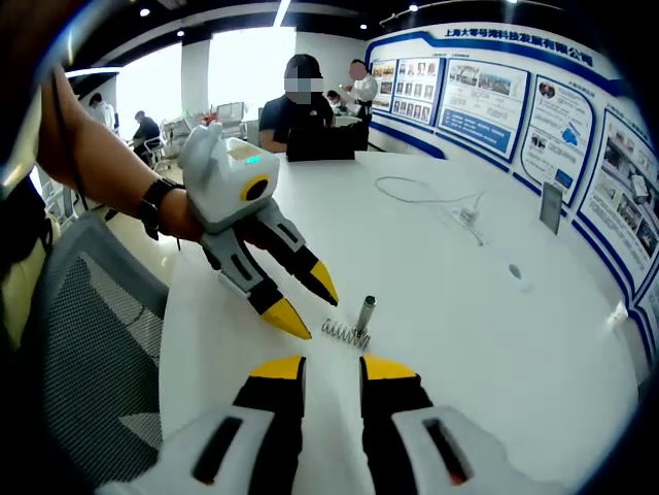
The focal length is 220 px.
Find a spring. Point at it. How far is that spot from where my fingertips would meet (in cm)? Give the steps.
Where the fingertips would meet: at (339, 353), depth ≈ 12.5 cm
Spring: at (337, 330), depth ≈ 22.6 cm
Ahead = object depth - fingertip depth = 22.6 - 12.5 = 10.1 cm
Right of the fingertips ≈ 0.0 cm
Down from the fingertips ≈ 2.1 cm
Total distance = sqrt(ahead^2 + right^2 + down^2) = sqrt(10.1^2 + 0.0^2 + 2.1^2) = 10.3 cm
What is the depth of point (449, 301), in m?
0.268
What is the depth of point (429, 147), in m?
2.549
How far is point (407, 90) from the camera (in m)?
2.542
